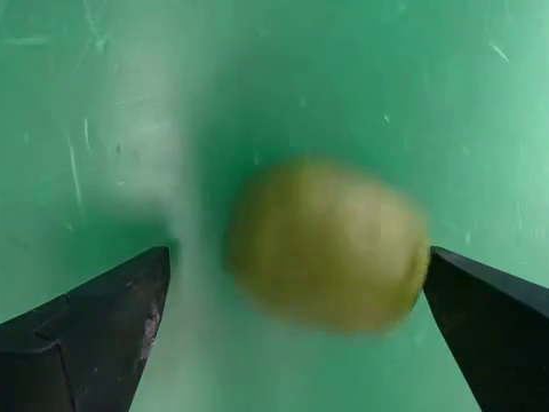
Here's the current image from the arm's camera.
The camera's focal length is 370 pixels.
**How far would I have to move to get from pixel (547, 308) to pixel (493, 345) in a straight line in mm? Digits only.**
15

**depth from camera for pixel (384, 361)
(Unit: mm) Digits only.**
135

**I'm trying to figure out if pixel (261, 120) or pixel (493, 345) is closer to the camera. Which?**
pixel (493, 345)

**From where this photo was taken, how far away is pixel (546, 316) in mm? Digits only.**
66

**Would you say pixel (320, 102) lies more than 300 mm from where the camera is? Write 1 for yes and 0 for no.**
0

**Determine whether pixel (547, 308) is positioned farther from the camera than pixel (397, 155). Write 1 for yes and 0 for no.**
0

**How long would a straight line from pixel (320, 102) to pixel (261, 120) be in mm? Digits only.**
20

